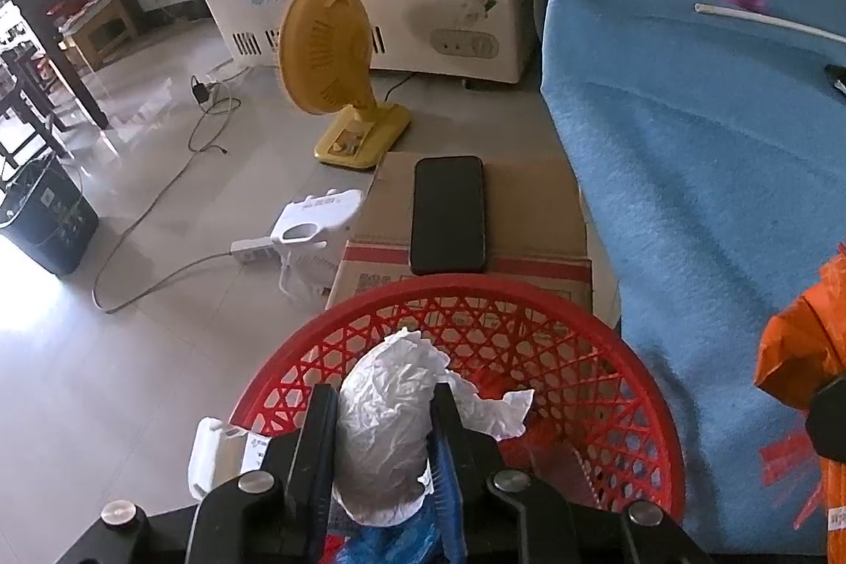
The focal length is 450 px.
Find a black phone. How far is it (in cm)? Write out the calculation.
Location: (448, 215)
Endpoints: (412, 215), (487, 215)
Size in the image = 487 - 412 = 75 px
Physical size ≈ 7.3 cm
Distance = focal length × physical size / size in the image = 450 × 7.3 / 75 = 43.8 cm
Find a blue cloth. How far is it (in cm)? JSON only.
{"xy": [728, 190], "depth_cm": 18.0}
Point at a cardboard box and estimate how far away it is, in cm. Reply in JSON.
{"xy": [530, 234], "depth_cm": 41.4}
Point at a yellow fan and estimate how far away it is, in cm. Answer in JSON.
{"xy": [329, 65], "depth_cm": 95.6}
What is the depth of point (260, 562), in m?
0.066
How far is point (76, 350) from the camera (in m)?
1.052
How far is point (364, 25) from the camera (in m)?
0.982
